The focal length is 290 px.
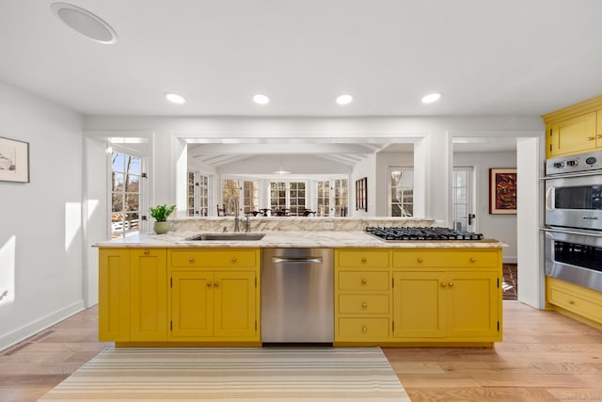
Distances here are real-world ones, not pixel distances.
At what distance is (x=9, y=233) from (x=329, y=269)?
2.59 metres

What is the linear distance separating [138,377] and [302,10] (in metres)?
2.42

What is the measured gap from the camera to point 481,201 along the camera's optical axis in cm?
555

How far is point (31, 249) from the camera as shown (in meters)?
2.53

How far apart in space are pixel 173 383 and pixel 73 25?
7.11 ft

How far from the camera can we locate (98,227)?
10.7 ft

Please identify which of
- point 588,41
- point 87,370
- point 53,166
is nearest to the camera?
point 588,41

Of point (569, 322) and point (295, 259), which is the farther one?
point (569, 322)

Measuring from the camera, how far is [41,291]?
2637 mm

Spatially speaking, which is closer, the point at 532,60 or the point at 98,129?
the point at 532,60

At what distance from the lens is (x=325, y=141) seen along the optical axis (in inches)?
123

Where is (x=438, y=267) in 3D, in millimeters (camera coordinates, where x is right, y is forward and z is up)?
(1064, 2240, -515)

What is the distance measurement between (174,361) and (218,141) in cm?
209

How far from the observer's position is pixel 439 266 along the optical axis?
224cm

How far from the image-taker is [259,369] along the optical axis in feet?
6.64

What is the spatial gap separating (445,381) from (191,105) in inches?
118

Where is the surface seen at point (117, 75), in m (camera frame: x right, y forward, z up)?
(-1.35, 2.13, 0.92)

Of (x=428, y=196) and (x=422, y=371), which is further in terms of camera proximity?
(x=428, y=196)

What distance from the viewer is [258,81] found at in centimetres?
225

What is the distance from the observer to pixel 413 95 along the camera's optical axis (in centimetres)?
253

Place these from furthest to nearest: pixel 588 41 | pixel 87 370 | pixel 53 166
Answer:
pixel 53 166 → pixel 87 370 → pixel 588 41

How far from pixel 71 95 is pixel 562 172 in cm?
464

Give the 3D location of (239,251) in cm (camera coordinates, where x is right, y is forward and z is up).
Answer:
(-48, 226, -39)
